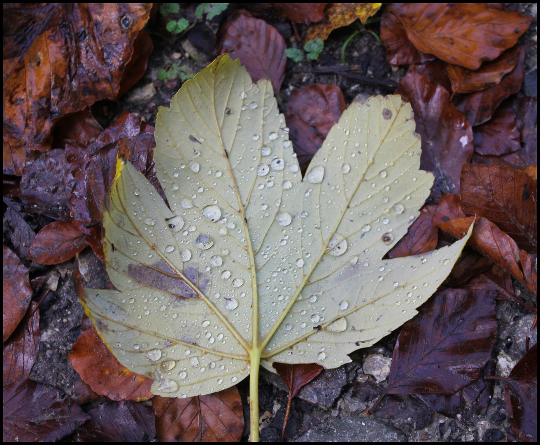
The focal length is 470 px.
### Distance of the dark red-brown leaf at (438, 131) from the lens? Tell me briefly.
19.8 cm.

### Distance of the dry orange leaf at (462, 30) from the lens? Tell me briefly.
20.4 cm.

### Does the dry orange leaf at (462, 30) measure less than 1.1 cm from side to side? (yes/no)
No

